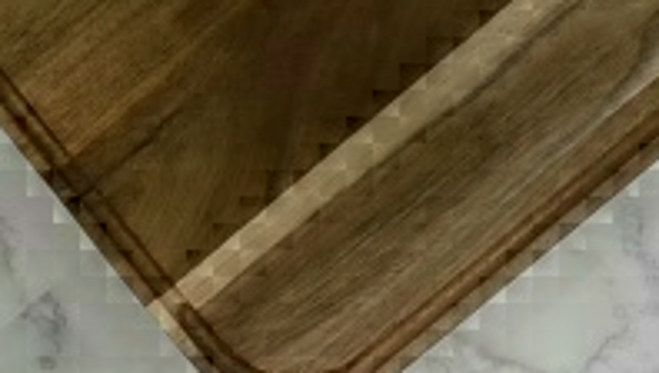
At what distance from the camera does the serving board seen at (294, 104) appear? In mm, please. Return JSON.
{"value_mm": 445}

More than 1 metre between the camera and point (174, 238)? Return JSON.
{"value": false}

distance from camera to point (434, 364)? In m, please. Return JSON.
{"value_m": 0.442}

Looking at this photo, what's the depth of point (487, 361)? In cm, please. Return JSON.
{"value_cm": 43.9}

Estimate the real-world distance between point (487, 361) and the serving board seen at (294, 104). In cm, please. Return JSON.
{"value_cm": 13.8}

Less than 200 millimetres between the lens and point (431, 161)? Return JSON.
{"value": false}

